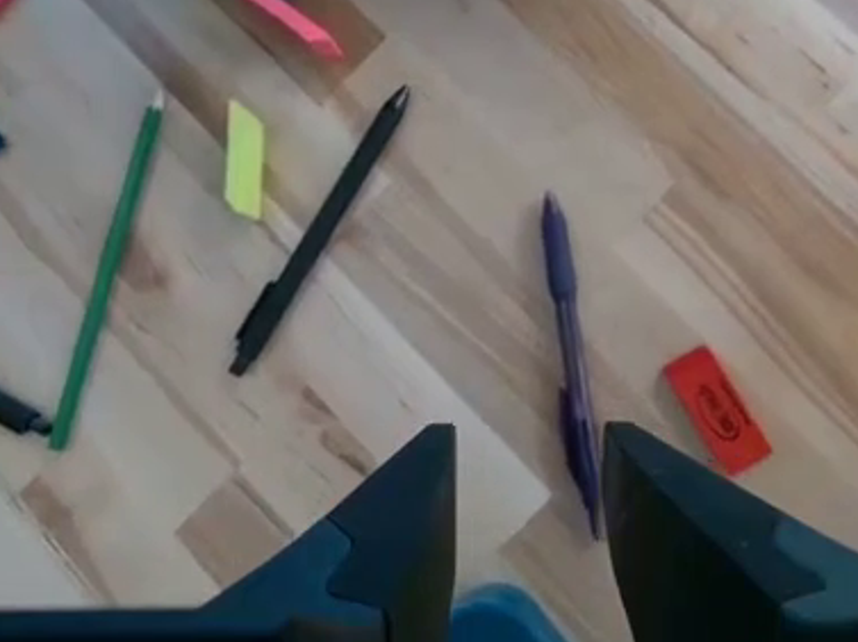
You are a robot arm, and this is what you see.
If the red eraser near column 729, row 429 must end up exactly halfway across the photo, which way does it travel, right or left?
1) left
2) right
1)
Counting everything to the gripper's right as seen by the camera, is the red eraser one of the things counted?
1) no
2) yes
2)
